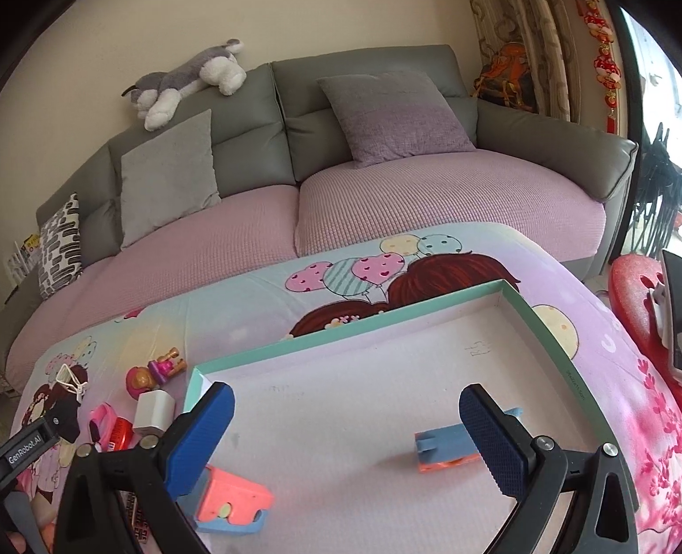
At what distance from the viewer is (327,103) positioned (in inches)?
32.84

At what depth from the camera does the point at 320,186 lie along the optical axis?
691 millimetres

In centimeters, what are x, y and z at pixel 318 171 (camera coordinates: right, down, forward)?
(-7.7, -36.2, 87.6)

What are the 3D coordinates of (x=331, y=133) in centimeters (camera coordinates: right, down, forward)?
(-3.4, -47.7, 81.2)

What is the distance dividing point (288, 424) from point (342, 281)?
17.3cm

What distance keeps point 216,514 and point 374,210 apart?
18.50 inches

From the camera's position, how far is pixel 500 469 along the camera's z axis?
0.198 feet

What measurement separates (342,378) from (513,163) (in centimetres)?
74.6

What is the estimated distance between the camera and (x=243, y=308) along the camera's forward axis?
1.017 feet

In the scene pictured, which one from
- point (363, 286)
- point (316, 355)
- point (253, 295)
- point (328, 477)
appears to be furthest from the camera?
point (253, 295)

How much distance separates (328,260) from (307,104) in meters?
0.788

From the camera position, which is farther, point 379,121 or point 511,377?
point 379,121

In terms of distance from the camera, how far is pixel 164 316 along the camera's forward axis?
1.108 feet

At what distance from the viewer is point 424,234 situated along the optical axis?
365mm

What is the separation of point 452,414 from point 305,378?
12.1 cm

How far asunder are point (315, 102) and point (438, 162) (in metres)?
0.517

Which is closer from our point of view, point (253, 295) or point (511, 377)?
point (511, 377)

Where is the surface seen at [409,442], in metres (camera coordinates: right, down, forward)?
(0.046, 0.109, 0.153)

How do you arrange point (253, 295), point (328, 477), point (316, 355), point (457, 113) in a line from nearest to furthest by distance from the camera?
point (328, 477), point (316, 355), point (253, 295), point (457, 113)

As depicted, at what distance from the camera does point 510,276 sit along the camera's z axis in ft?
0.829

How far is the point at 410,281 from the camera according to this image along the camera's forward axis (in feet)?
0.938

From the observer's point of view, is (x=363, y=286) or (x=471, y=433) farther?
(x=363, y=286)

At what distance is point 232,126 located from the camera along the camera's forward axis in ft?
2.713
